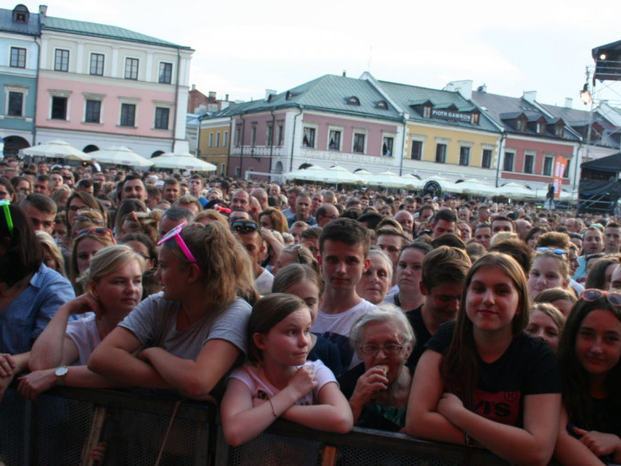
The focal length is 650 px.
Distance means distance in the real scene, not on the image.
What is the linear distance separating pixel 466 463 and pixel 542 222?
450 inches

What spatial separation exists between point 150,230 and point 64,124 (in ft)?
147

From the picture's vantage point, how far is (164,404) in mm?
2884

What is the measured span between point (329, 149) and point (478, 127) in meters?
13.0

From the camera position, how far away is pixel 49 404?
311 centimetres

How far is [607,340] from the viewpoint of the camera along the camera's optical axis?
286 cm

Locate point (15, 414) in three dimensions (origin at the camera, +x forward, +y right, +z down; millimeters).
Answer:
(3174, -1389, 858)

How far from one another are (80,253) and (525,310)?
3.45 metres

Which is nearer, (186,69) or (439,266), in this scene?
(439,266)

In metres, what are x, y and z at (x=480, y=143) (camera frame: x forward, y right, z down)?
(52.82, 13.99, -7.34)

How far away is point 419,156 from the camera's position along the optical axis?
168 feet

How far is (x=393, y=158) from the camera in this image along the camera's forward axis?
50393 mm

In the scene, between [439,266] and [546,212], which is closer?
[439,266]

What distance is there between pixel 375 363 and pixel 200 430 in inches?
34.8

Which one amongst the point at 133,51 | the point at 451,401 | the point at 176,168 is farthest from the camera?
the point at 133,51

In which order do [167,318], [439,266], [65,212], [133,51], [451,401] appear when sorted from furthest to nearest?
[133,51], [65,212], [439,266], [167,318], [451,401]

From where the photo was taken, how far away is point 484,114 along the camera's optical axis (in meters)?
53.9

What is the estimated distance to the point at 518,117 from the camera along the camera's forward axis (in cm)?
5396

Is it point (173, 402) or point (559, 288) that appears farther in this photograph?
point (559, 288)

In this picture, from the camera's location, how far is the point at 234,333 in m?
2.95

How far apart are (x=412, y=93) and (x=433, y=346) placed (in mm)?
53447

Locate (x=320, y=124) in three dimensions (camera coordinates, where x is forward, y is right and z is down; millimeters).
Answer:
(48317, 764, -7973)

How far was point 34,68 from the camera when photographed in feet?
155
